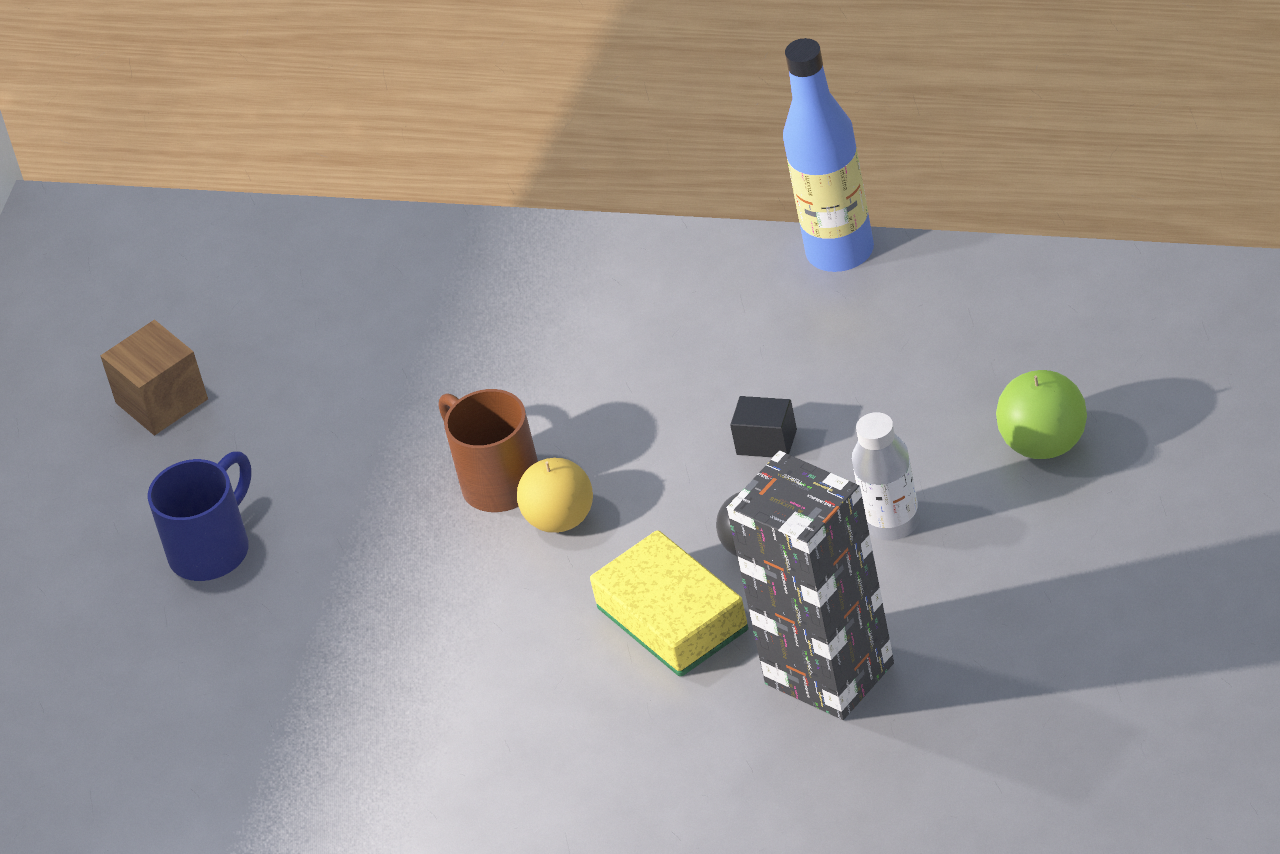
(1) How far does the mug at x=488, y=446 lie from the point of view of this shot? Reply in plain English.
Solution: Its depth is about 450 cm.
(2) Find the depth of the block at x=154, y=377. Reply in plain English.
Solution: 465 cm.
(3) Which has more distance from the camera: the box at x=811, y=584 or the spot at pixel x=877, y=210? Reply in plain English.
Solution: The farther one is the spot at pixel x=877, y=210.
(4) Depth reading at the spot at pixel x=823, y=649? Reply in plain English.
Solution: About 427 cm from the camera.
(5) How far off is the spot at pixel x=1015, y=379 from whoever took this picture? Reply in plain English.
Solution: Approximately 448 cm.
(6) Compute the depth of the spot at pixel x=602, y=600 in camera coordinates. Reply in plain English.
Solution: It's 444 cm away.
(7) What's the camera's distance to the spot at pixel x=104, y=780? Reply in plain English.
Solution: About 441 cm from the camera.
